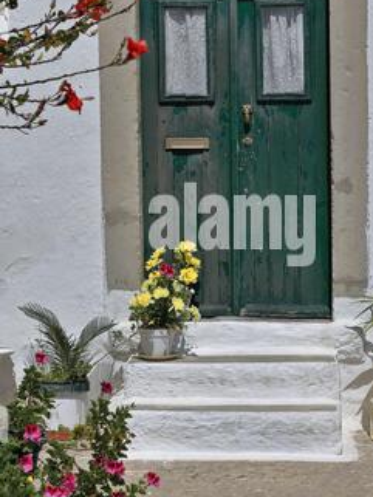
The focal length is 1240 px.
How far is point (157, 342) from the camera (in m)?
7.367
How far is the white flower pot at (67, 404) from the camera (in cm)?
739.1
